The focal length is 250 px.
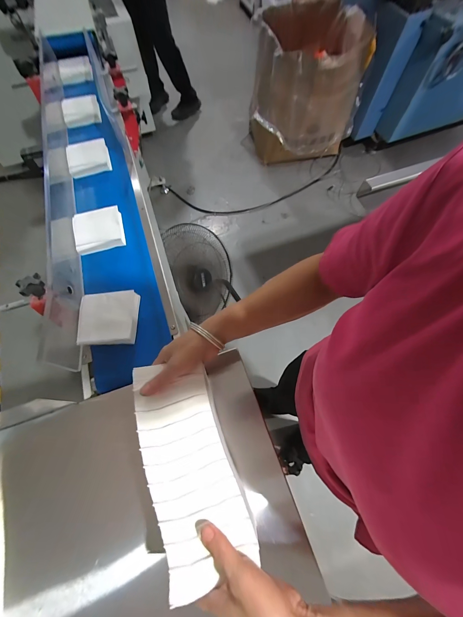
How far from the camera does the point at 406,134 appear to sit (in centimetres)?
174.0

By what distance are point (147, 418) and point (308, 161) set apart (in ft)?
6.97

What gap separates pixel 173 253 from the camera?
1145 millimetres

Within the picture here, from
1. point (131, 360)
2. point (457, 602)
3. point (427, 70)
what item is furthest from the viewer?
point (427, 70)

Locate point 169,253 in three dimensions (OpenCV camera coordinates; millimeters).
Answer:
(-280, -246, 1127)

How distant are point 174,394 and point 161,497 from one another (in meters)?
0.12

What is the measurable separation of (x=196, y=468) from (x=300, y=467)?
0.99m

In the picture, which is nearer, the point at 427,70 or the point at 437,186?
the point at 437,186

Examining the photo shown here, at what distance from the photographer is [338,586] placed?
98.5 cm

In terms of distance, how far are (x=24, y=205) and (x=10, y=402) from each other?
4.712 ft

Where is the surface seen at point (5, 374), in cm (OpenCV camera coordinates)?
(-119.2, 35.0, 132.2)

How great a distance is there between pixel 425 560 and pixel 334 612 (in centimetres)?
15.7

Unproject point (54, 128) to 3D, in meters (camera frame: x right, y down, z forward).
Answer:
(-0.511, -0.518, 0.723)

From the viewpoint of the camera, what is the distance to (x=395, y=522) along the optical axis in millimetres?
182

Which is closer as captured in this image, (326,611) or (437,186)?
(437,186)

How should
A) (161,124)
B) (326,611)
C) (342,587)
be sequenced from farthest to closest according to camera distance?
(161,124) → (342,587) → (326,611)

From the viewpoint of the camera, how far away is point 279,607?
0.24m

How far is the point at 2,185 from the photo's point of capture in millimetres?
1808

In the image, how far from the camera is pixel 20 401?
135.1cm

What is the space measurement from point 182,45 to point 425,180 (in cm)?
247.1

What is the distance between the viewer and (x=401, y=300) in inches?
7.05

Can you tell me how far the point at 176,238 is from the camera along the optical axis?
1.12 m

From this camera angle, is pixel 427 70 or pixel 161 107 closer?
pixel 427 70
